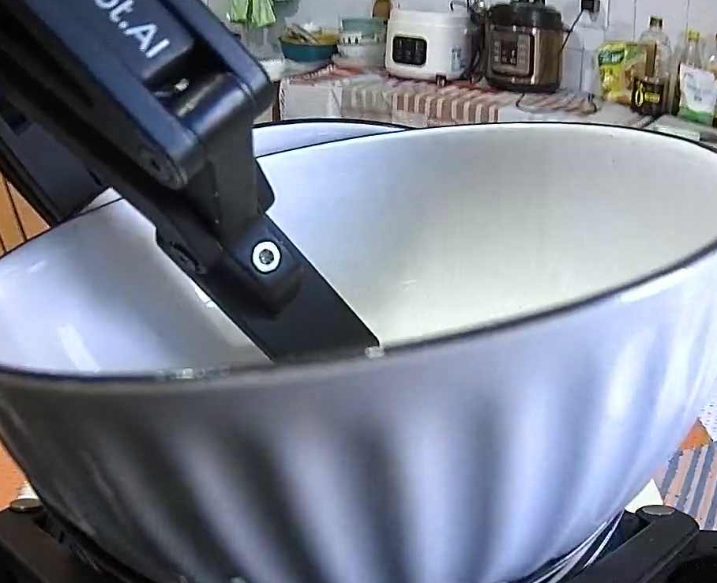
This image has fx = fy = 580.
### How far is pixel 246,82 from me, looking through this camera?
76 mm, roughly.

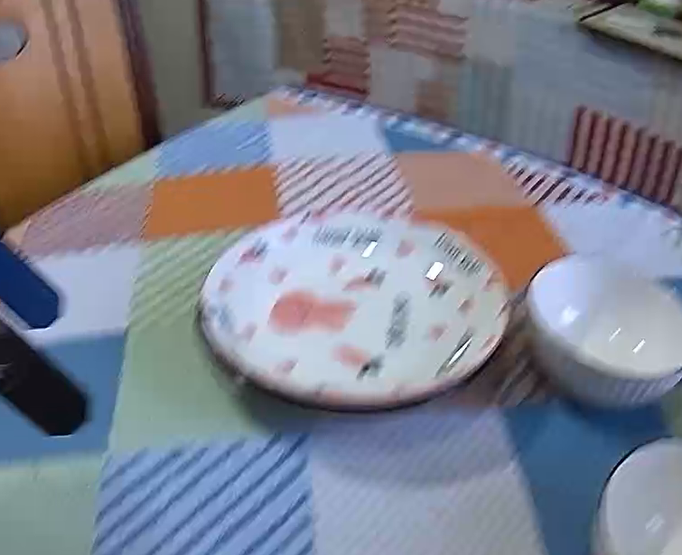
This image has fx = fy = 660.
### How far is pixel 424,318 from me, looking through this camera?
453 mm, roughly.

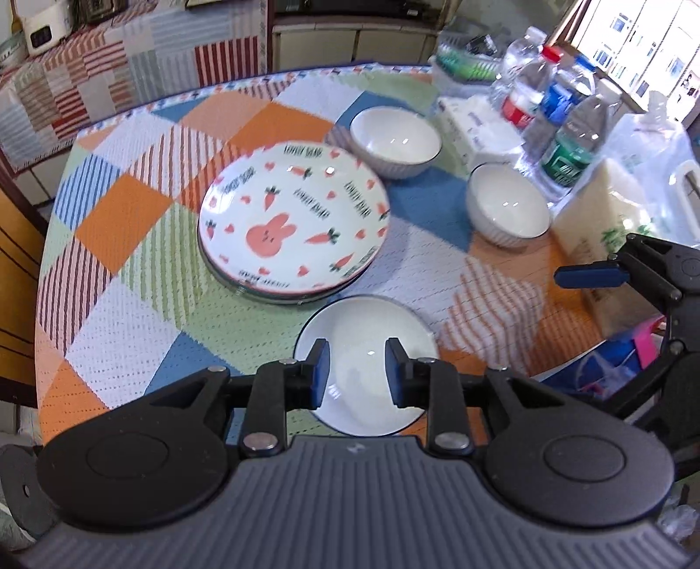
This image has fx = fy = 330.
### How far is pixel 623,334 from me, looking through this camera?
321 mm, roughly.

